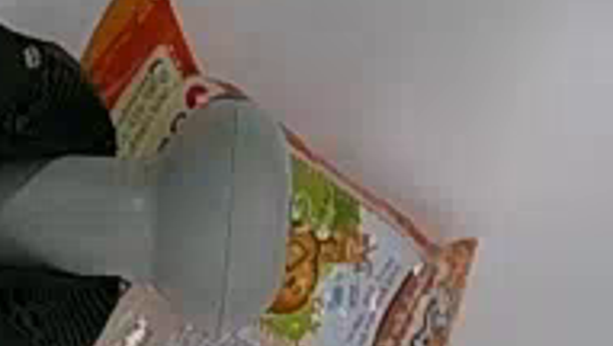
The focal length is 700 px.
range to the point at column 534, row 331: 41.1 cm.
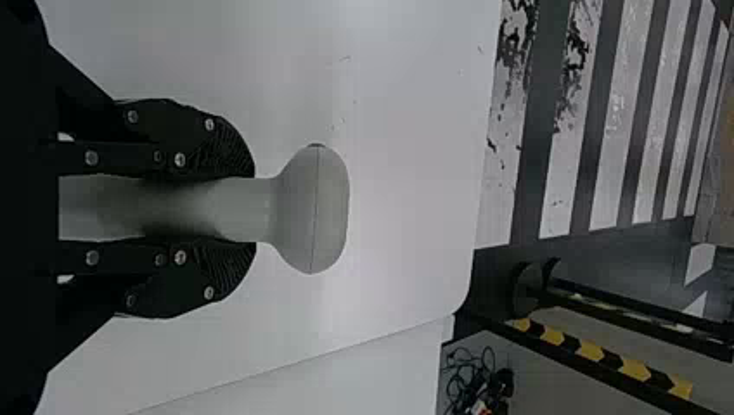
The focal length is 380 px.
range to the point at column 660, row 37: 300.2 cm.
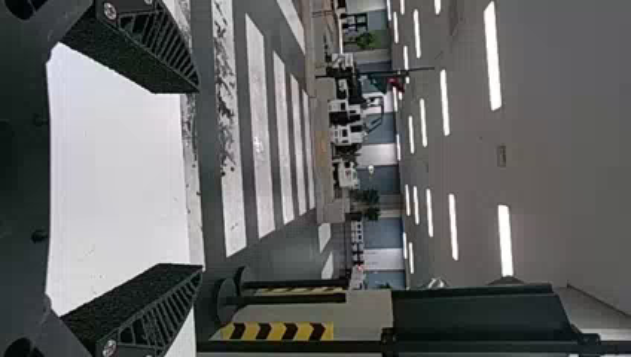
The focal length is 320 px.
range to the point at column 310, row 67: 651.0 cm.
